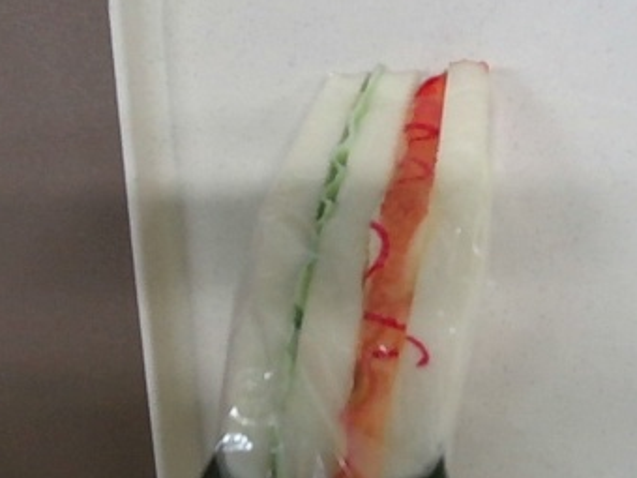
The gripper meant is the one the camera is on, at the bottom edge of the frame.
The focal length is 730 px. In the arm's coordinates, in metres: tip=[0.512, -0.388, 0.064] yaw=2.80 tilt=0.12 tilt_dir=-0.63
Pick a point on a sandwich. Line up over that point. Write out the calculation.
Sandwich: pixel (358, 336)
Going straight down, the gripper lands at: (365, 465)
Offset right in the picture ≈ 0.002 m
Offset up in the picture ≈ 0.034 m
Picture right, in the arm's axes = (cos(yaw), sin(yaw)) = (cos(2.80), sin(2.80)) = (-0.942, 0.335)
Picture up, in the arm's axes = (-sin(yaw), cos(yaw)) = (-0.335, -0.942)
Move = offset right · picture right + offset up · picture up = 0.002 · (-0.942, 0.335) + 0.034 · (-0.335, -0.942) = (-0.013, -0.031) m
Target = tip + move = (0.512, -0.388) + (-0.013, -0.031) = (0.499, -0.419) m
Distance to move = √((-0.013)² + (-0.031)²) = 0.034 m
Lined up before moving (within 0.02 m)? 0.034 ≥ 0.02, so no
